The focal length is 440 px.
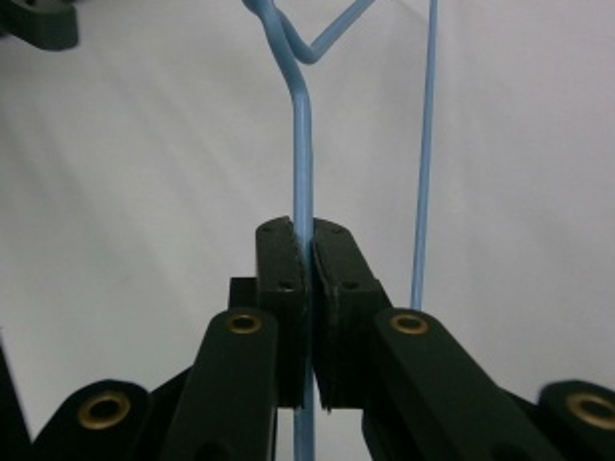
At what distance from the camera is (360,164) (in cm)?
24.4

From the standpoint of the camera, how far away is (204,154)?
0.250 meters

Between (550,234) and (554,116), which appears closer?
(550,234)

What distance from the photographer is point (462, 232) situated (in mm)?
225

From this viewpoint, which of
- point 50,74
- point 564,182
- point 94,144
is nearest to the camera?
point 564,182

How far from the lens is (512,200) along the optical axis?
23.1cm

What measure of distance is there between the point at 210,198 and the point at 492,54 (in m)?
0.190

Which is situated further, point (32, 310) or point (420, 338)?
point (32, 310)

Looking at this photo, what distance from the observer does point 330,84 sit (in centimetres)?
26.8

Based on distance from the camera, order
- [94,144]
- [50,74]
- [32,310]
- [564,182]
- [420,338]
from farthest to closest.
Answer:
[50,74]
[94,144]
[564,182]
[32,310]
[420,338]

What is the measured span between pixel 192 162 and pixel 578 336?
0.686 feet

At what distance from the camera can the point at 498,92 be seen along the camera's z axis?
0.260 m

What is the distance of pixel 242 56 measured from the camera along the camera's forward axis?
0.282 meters

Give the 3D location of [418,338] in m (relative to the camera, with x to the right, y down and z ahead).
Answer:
(0.017, 0.017, 0.069)

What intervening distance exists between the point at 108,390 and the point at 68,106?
27.2 cm

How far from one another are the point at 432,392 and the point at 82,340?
20.0cm

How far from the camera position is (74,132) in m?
0.262

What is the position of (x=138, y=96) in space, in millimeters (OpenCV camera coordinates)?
(-110, -87, 272)

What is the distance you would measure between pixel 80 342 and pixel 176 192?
93 mm

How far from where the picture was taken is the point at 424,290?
0.700 ft

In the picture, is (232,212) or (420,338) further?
(232,212)

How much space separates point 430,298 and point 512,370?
4.4 centimetres

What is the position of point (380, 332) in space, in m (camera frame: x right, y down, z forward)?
(0.011, 0.016, 0.070)
